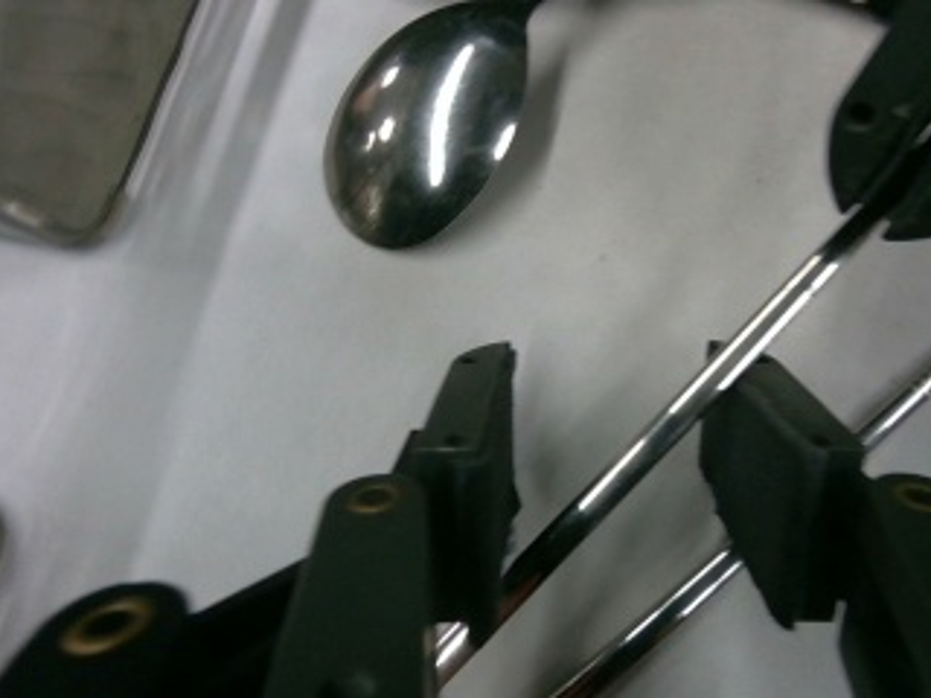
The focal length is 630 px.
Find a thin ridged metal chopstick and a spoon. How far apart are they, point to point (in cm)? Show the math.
Thin ridged metal chopstick: at (621, 655), depth ≈ 10.3 cm
Spoon: at (429, 111), depth ≈ 12.1 cm
Offset in the image plane ≈ 10.2 cm
Depth offset = 12.1 − 10.3 = 1.8 cm
Straight-line distance = √(offset in the image plane² + depth offset²) = √(10.2² + 1.8²) = 10.4 cm
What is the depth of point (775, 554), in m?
0.070
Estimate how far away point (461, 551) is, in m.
0.068
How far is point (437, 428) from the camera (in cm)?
7.2
